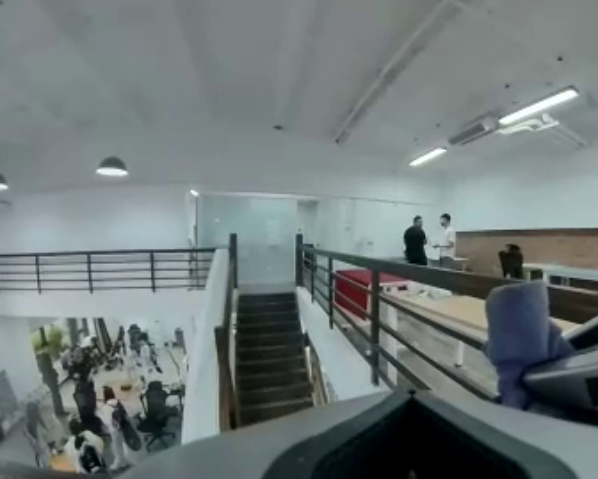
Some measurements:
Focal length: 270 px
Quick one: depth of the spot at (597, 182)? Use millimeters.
2381 millimeters.
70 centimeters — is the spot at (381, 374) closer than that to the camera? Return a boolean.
False
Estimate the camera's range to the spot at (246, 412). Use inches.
160.5 inches.
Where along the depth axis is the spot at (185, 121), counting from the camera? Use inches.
232.3 inches.
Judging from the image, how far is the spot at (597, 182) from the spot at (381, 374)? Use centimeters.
436.0 centimeters.
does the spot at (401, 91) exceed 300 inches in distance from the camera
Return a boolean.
False
